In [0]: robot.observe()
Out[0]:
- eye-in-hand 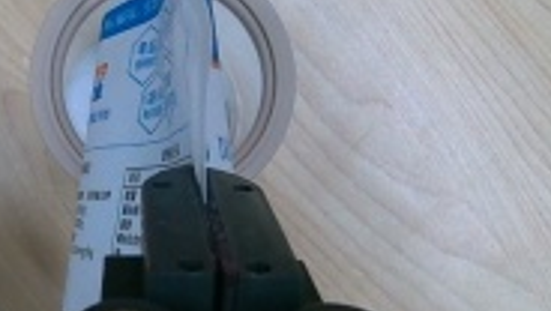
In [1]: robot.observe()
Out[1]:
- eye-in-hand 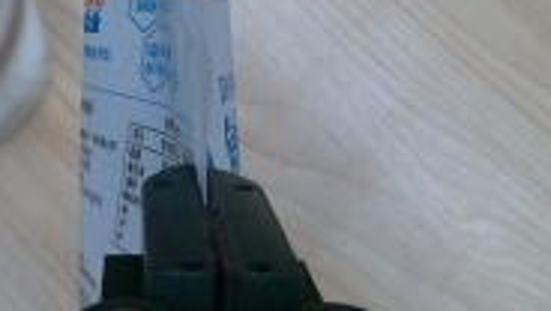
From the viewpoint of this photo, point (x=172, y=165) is 13.3 centimeters away.
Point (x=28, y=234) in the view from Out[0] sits 26.9 centimeters from the camera.
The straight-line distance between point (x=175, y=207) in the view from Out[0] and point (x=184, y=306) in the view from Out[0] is 2.4 centimeters.
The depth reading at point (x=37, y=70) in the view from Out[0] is 18.3 centimeters.
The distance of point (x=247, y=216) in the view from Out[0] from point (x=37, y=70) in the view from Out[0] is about 11.3 centimeters.
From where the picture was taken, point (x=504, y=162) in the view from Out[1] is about 30.7 centimeters away.
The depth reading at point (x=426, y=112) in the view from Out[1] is 30.1 centimeters.
